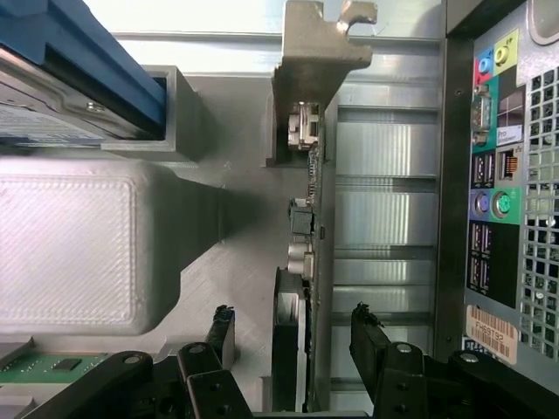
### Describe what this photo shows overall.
A black two-fingered gripper reaches over a narrow circuit card with a metal bracket, which stands on edge above a grey metal surface. To the right is part of a computer with colourful ports and a mesh grille, next to a ribbed metal panel. On the left are a pale translucent plastic container and a blue object.

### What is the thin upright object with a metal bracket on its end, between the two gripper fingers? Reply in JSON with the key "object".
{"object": "computer expansion card"}

### Where along the depth axis is the upright gpu located at 293,358, counting from the camera?
about 11.9 cm

### depth from camera for pixel 302,162
about 18.5 cm

### What's the camera depth reading for pixel 260,344?
about 19.7 cm

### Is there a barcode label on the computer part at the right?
Yes, there is.

### Out of pixel 294,107 and pixel 452,372, which one is the farther away?
pixel 294,107

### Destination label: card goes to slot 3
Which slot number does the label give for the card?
Slot 3

